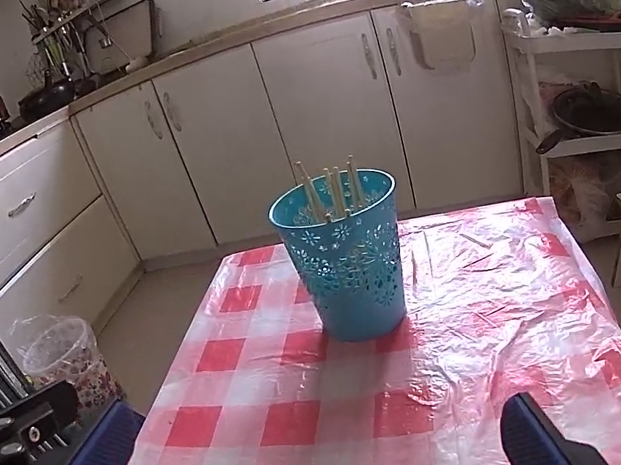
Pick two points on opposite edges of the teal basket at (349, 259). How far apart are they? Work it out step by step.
True span ≈ 10.3 cm
Opposite edges: (298, 272), (398, 245)
Span in pixels = √((398 - 298)² + (272 - 245)²) = 104 px
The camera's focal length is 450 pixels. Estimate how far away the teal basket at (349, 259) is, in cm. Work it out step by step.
Depth = focal length · true span / span in pixels = 450 · 10.3 / 104 = 44.6 cm
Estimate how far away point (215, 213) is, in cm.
158.3
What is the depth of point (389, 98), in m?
1.26
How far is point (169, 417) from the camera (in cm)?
46.6
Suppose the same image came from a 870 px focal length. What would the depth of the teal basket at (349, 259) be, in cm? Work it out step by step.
Depth = focal length · true span / span in pixels = 870 · 10.3 / 104 = 86.2 cm
